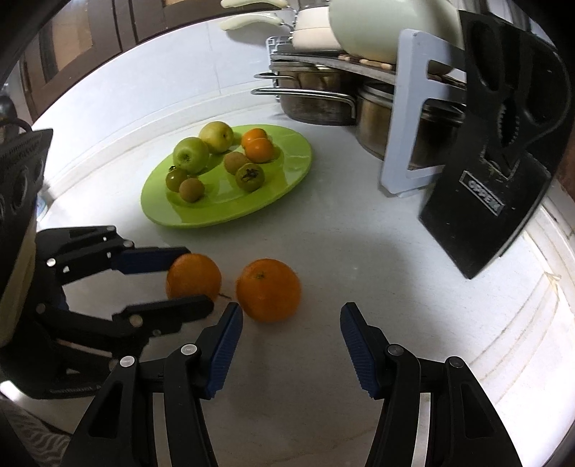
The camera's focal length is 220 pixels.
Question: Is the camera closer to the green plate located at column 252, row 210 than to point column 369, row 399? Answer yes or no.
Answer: no

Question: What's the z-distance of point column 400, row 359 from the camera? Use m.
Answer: The camera is 0.068 m from point column 400, row 359.

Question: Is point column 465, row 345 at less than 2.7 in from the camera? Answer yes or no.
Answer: no

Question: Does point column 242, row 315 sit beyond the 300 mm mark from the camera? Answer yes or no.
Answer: no

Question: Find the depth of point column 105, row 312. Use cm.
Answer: It's roughly 15.2 cm from the lens.

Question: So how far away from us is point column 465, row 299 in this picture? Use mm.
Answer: Roughly 138 mm from the viewpoint.

